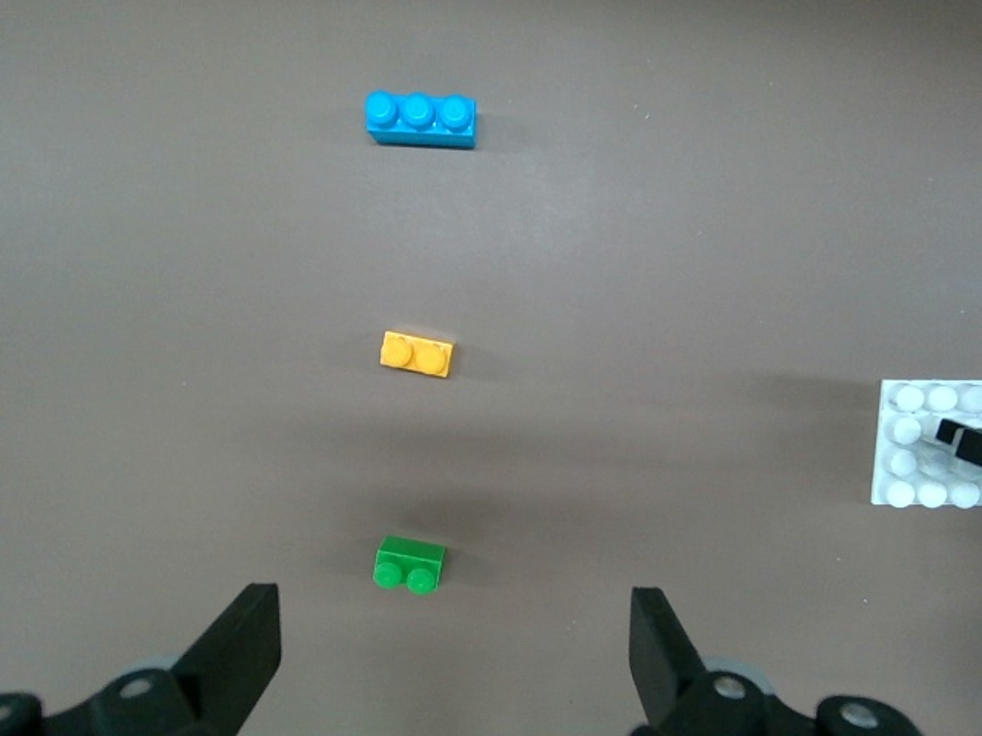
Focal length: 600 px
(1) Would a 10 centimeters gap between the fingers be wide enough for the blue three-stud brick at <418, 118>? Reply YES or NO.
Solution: YES
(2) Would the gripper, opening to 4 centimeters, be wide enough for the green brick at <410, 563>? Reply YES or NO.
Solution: NO
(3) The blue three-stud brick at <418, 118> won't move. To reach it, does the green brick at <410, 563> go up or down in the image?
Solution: up
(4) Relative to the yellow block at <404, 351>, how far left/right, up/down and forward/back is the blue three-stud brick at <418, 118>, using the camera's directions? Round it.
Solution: right 2 centimeters / up 20 centimeters / back 2 centimeters
